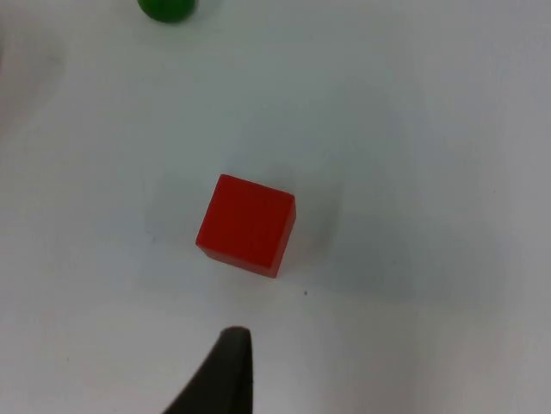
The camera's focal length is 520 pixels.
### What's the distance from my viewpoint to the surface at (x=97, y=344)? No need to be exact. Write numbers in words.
thirty-five centimetres

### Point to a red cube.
(x=247, y=224)

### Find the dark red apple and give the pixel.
not in view

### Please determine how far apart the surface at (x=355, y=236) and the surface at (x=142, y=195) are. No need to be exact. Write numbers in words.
sixteen centimetres

